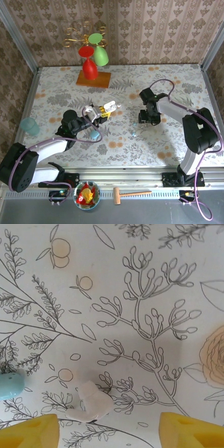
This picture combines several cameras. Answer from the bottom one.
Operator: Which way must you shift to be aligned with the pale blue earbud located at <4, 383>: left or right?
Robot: Confirmed: left.
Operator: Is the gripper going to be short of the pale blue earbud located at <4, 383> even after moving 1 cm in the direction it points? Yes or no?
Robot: Yes
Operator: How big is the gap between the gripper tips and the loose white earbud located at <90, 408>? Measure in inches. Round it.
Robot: 1 in from the fingertips.
